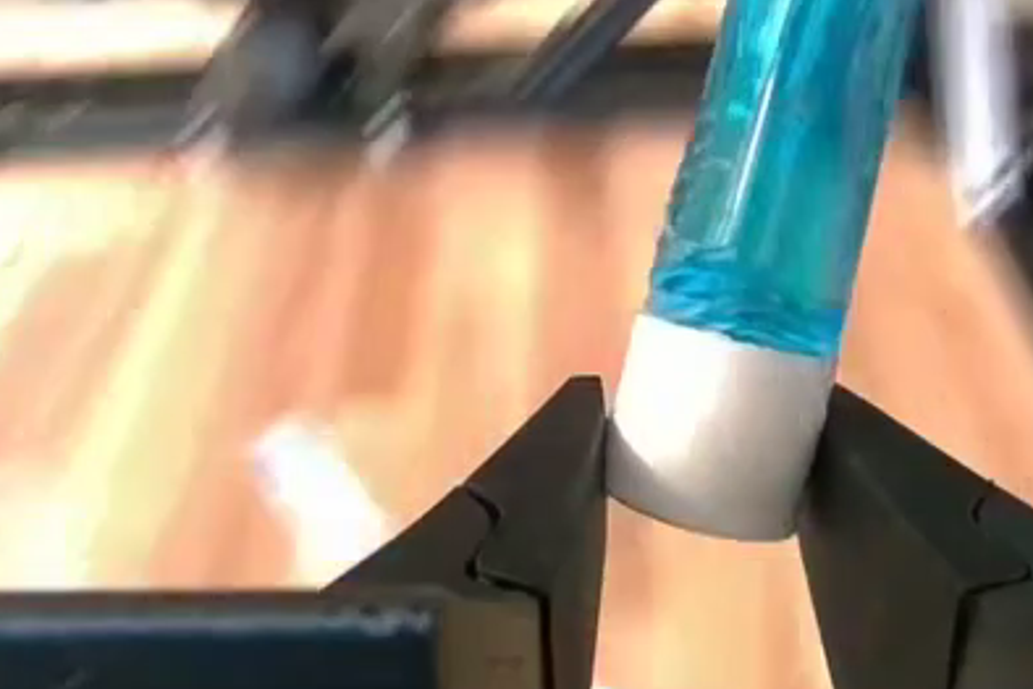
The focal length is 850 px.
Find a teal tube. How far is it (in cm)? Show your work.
Position in the image: (759, 252)
Opposite edges: (719, 40), (897, 85)
Size in pixels = √((897 - 719)² + (85 - 40)²) = 184 px
Physical size ≈ 2.0 cm
Depth = focal length × physical size / size in pixels = 850 × 2.0 / 184 = 9.2 cm
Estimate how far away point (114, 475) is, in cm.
34.0
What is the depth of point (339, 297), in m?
0.409
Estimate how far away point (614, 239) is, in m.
0.435
